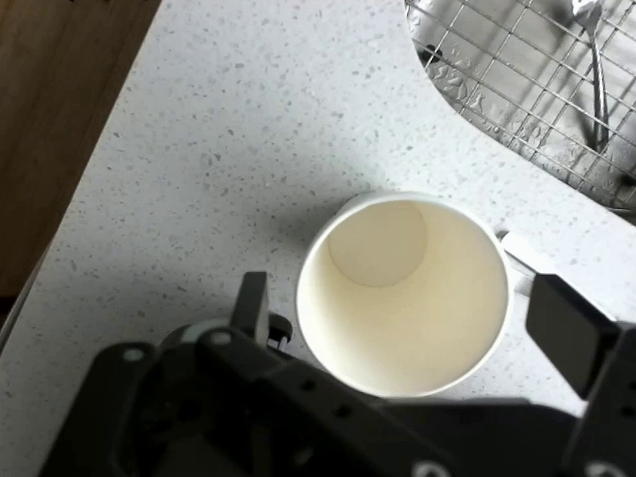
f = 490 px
### Under 10 cm from the camera, the coffee cup near (448, 312)? Answer yes or no.
No

### Depth ordering question: the spot at pixel (101, 302) in front of the spot at pixel (590, 339) relative to the camera? Answer yes or no.
No

